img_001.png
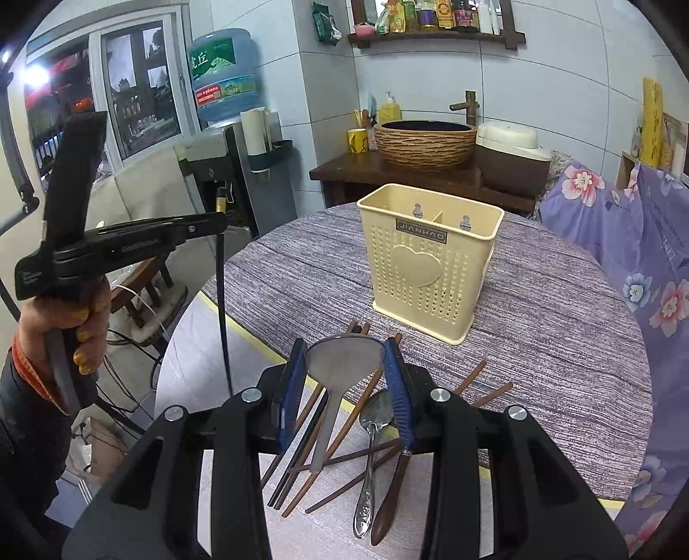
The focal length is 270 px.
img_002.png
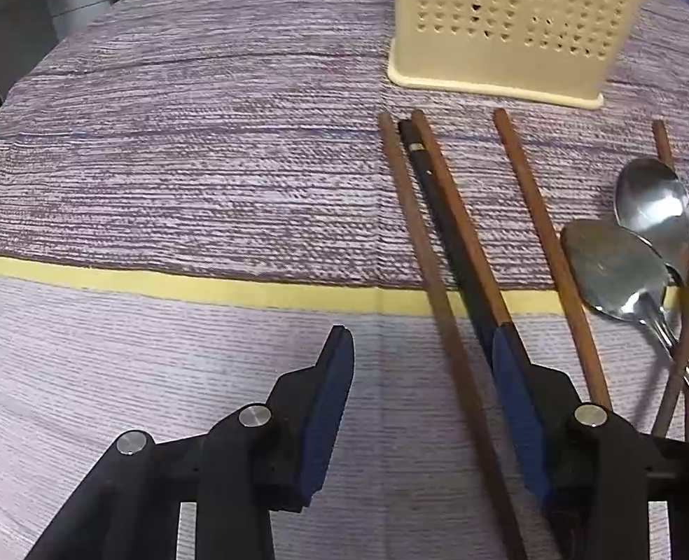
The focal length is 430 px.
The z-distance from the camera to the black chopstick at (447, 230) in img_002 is 16.4 cm.
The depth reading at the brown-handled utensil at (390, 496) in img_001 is 17.2 cm.
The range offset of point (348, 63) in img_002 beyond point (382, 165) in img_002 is 4.6 cm.
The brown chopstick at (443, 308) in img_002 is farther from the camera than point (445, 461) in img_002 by 2.5 cm.
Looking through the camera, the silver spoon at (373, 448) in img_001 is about 20.9 cm away.
